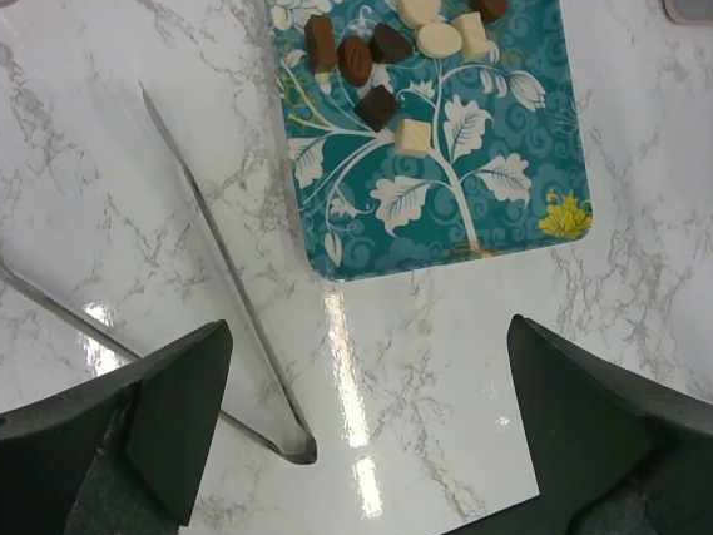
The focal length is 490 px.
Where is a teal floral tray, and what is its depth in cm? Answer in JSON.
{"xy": [499, 187], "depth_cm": 42.2}
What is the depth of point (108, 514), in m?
0.083
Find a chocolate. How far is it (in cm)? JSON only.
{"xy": [380, 105], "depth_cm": 36.9}
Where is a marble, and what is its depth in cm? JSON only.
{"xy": [396, 362], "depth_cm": 38.7}
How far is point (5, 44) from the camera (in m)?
0.302
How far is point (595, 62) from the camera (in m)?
0.472
